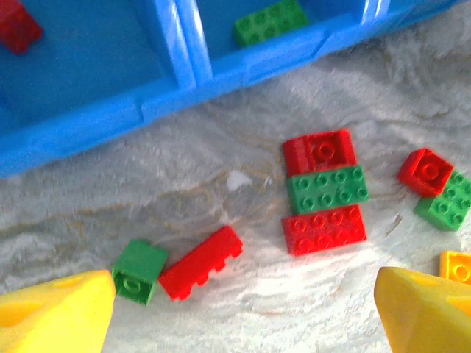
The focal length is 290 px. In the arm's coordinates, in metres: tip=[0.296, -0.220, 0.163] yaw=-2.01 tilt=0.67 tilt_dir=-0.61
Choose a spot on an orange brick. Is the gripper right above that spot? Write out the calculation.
Orange brick: pixel (458, 266)
Going straight down, the gripper lands at: (221, 260)
Offset right in the picture: about 0.198 m
Offset up in the picture: about -0.008 m
Picture right, in the arm's axes = (cos(yaw), sin(yaw)) = (cos(-2.01), sin(-2.01)) = (-0.425, -0.905)
Picture up, in the arm's axes = (-sin(yaw), cos(yaw)) = (0.905, -0.425)
Move = offset right * picture right + offset up * picture up = 0.198 * (-0.425, -0.905) + (-0.008) * (0.905, -0.425) = (-0.091, -0.176) m
Goal = tip + move = (0.296, -0.220) + (-0.091, -0.176) = (0.205, -0.396) m
Length of the move = sqrt((-0.091)^2 + (-0.176)^2) = 0.198 m
Lined up (within 0.02 m)? 0.198 >= 0.02, so no
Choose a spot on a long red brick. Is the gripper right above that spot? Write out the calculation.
Long red brick: pixel (201, 261)
Going straight down, the gripper lands at: (221, 260)
Offset right in the picture: about -0.015 m
Offset up in the picture: about -0.001 m
Picture right, in the arm's axes = (cos(yaw), sin(yaw)) = (cos(-2.01), sin(-2.01)) = (-0.425, -0.905)
Picture up, in the arm's axes = (-sin(yaw), cos(yaw)) = (0.905, -0.425)
Move = offset right * picture right + offset up * picture up = -0.015 * (-0.425, -0.905) + (-0.001) * (0.905, -0.425) = (0.005, 0.014) m
Goal = tip + move = (0.296, -0.220) + (0.005, 0.014) = (0.301, -0.206) m
Length of the move = sqrt(0.005^2 + 0.014^2) = 0.015 m
Lined up (within 0.02 m)? 0.015 < 0.02, so yes
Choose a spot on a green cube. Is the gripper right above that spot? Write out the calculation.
Green cube: pixel (140, 271)
Going straight down, the gripper lands at: (221, 260)
Offset right in the picture: about -0.057 m
Offset up in the picture: about -0.007 m
Picture right, in the arm's axes = (cos(yaw), sin(yaw)) = (cos(-2.01), sin(-2.01)) = (-0.425, -0.905)
Picture up, in the arm's axes = (-sin(yaw), cos(yaw)) = (0.905, -0.425)
Move = offset right * picture right + offset up * picture up = -0.057 * (-0.425, -0.905) + (-0.007) * (0.905, -0.425) = (0.018, 0.055) m
Goal = tip + move = (0.296, -0.220) + (0.018, 0.055) = (0.314, -0.165) m
Length of the move = sqrt(0.018^2 + 0.055^2) = 0.058 m
Lined up (within 0.02 m)? 0.058 >= 0.02, so no
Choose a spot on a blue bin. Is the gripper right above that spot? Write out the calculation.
Blue bin: pixel (221, 70)
Going straight down, the gripper lands at: (221, 260)
Offset right in the picture: about -0.004 m
Offset up in the picture: about 0.133 m
Picture right, in the arm's axes = (cos(yaw), sin(yaw)) = (cos(-2.01), sin(-2.01)) = (-0.425, -0.905)
Picture up, in the arm's axes = (-sin(yaw), cos(yaw)) = (0.905, -0.425)
Move = offset right * picture right + offset up * picture up = -0.004 * (-0.425, -0.905) + 0.133 * (0.905, -0.425) = (0.122, -0.053) m
Goal = tip + move = (0.296, -0.220) + (0.122, -0.053) = (0.418, -0.273) m
Length of the move = sqrt(0.122^2 + (-0.053)^2) = 0.133 m
Lined up (within 0.02 m)? 0.133 >= 0.02, so no
